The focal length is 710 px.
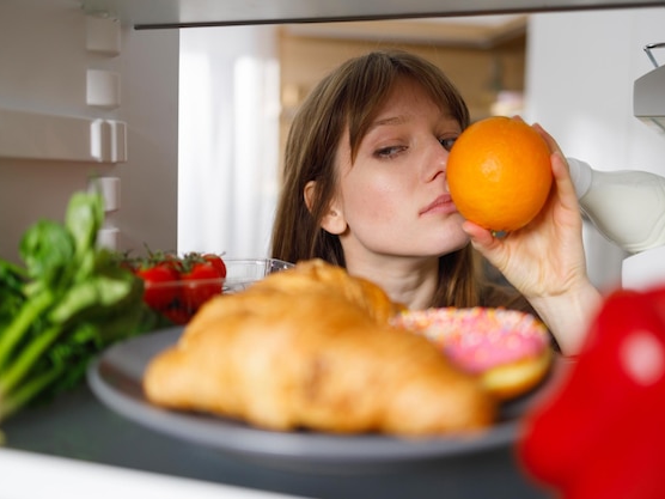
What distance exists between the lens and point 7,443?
428mm

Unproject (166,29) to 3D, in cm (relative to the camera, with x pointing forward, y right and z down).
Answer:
(104, -24, -32)

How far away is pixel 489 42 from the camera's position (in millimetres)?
4371

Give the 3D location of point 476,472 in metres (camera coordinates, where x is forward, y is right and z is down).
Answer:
(0.40, 0.08, 0.12)

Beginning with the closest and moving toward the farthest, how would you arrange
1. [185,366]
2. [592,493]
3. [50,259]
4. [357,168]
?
[592,493], [185,366], [50,259], [357,168]

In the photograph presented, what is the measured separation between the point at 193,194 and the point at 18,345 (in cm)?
327

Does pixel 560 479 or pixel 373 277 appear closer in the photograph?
pixel 560 479

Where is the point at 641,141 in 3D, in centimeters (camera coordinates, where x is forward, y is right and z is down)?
(289, 125, -44)

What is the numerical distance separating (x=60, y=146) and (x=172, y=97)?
316 mm

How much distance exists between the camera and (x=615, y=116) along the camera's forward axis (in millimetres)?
3061

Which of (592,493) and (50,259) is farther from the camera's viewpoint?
(50,259)

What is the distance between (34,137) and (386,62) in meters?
0.76

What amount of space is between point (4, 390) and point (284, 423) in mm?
198

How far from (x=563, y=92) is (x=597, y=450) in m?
3.45

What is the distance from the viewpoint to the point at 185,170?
372 cm

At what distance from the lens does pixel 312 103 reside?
1484mm

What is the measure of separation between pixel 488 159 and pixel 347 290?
1.05ft

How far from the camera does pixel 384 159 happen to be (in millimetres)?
1232

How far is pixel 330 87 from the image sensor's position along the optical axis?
140 cm

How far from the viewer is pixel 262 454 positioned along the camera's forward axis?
366 mm

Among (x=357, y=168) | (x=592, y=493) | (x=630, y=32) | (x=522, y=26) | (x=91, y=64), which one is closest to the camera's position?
(x=592, y=493)

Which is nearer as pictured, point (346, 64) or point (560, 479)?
point (560, 479)

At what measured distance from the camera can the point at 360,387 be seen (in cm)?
37
